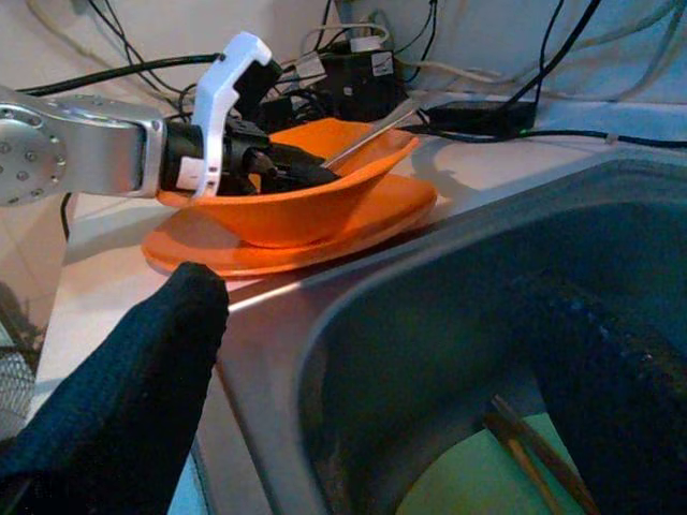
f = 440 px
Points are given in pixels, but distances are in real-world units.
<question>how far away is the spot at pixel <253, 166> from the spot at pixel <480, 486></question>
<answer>30 cm.</answer>
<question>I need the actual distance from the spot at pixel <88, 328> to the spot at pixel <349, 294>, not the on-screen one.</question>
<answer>17 cm.</answer>
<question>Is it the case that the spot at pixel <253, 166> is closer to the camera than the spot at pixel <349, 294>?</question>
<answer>No.</answer>
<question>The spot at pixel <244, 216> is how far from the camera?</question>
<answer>28 cm.</answer>
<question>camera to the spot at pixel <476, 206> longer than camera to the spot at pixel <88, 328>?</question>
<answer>Yes.</answer>
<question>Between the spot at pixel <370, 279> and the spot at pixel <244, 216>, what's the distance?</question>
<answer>9 cm.</answer>
